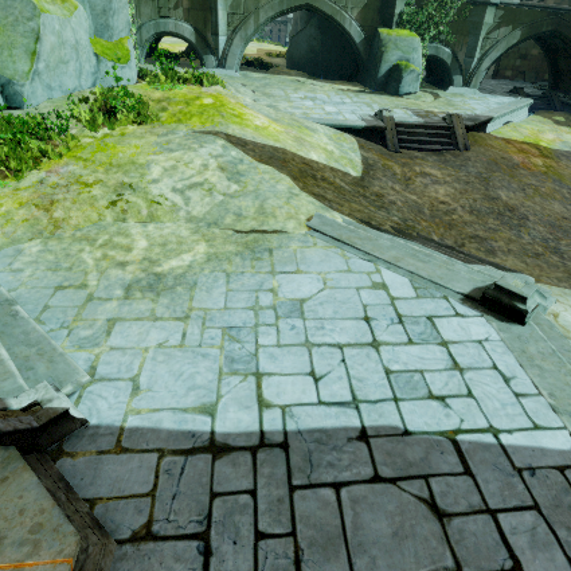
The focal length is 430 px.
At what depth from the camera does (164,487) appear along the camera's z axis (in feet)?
13.3

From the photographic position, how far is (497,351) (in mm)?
5707

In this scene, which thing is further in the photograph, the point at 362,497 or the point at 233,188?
the point at 233,188

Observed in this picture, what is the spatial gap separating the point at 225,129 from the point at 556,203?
11362mm

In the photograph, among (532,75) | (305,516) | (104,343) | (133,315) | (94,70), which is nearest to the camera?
(305,516)

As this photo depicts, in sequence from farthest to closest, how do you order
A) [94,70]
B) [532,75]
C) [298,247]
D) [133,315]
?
[532,75] → [94,70] → [298,247] → [133,315]

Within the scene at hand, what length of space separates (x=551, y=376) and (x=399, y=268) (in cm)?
278

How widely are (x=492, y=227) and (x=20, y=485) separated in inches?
450

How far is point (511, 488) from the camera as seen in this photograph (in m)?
4.17

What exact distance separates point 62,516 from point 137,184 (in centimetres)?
652

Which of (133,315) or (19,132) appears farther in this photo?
(19,132)

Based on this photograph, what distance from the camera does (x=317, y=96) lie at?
19855mm

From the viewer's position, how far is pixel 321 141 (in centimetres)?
1385

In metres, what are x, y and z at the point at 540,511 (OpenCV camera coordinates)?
(2.33, 2.03, 4.00)

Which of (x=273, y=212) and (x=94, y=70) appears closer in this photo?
(x=273, y=212)

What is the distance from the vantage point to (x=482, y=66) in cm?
2347

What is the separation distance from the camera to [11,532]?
3.45m

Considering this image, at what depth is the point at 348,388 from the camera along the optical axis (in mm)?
5074

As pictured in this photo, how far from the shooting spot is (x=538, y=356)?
5638 mm

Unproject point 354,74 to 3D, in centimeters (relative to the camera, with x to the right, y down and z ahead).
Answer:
(407, -1251, 2406)

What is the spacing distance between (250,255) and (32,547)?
188 inches

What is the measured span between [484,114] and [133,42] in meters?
15.2

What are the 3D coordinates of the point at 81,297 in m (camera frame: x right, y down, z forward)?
(-2.81, 0.13, 6.20)
